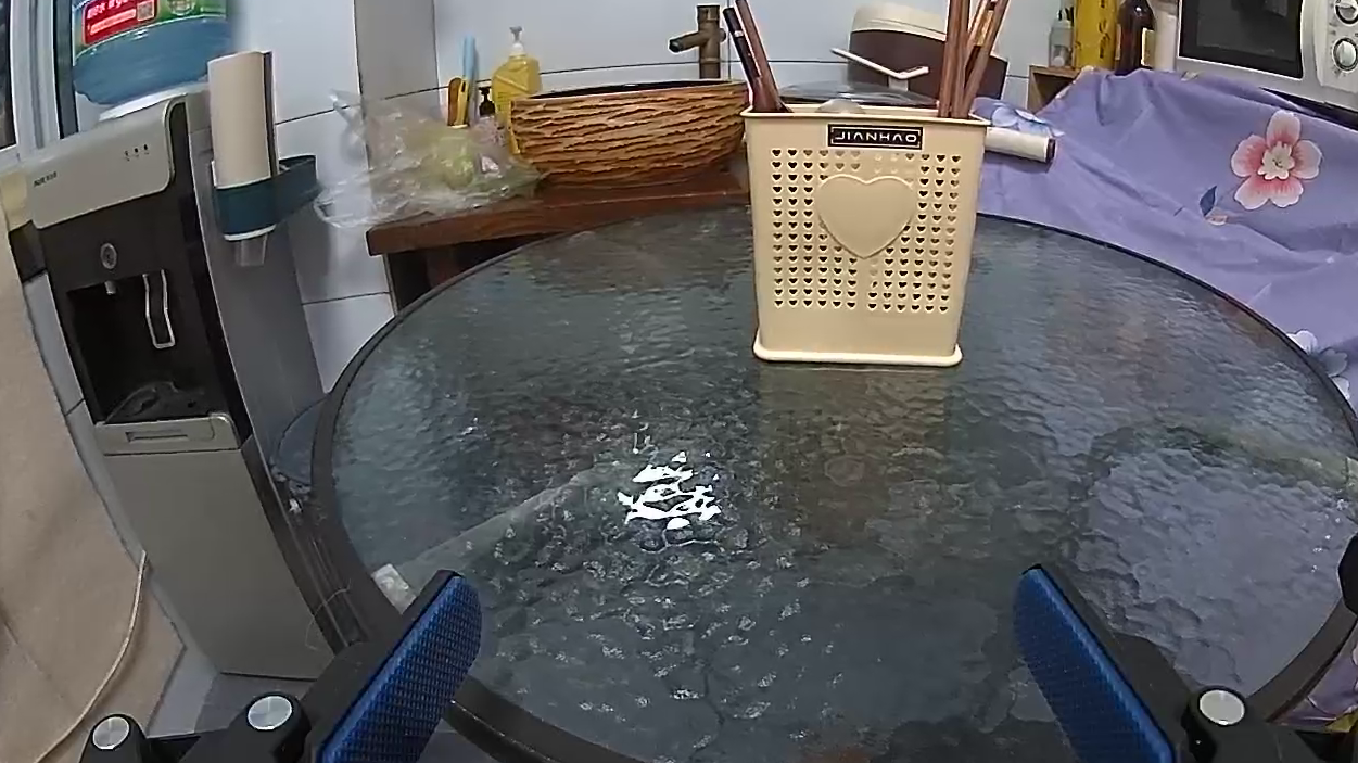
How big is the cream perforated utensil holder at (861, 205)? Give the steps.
True size ≈ 13.1 cm
Opposite edges: (753, 231), (972, 238)
Apparent size = √((972 - 753)² + (238 - 231)²) = 219 px
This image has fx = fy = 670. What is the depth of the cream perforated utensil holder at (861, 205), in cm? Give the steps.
Distance = focal length × true size / apparent size = 670 × 13.1 / 219 = 40.1 cm
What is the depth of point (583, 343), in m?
0.461
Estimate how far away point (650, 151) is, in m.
0.892
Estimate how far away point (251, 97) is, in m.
0.583
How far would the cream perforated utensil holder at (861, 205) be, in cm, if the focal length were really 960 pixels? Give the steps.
Distance = focal length × true size / apparent size = 960 × 13.1 / 219 = 57.4 cm
